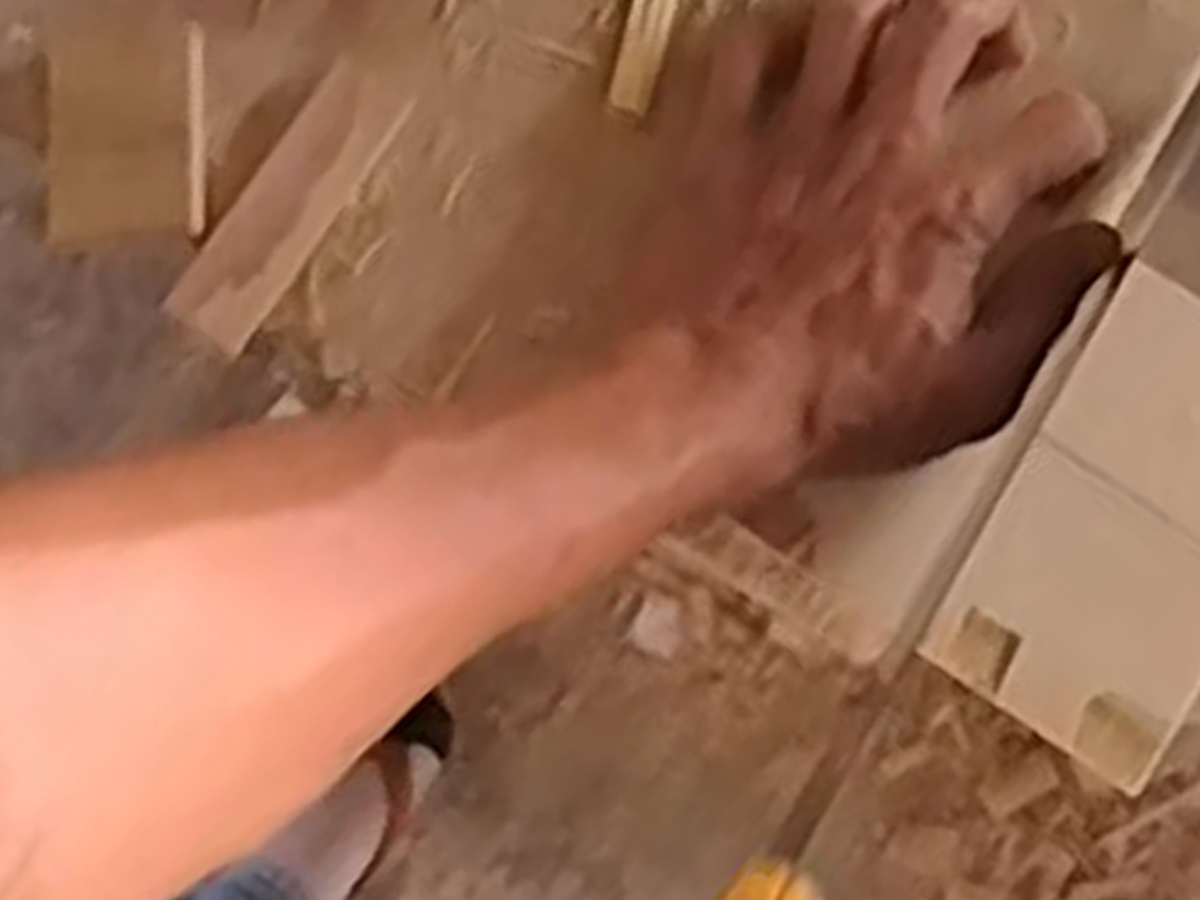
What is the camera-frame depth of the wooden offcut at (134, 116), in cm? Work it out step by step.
Opposite edges: (125, 16), (125, 240)
Actual size parallel to the image plane: about 6.3 cm
Size in the image = 240 - 16 = 224 px
Focal length: about 1920 px
Distance = focal length * actual size / size in the image = 1920 * 6.3 / 224 = 54.0 cm
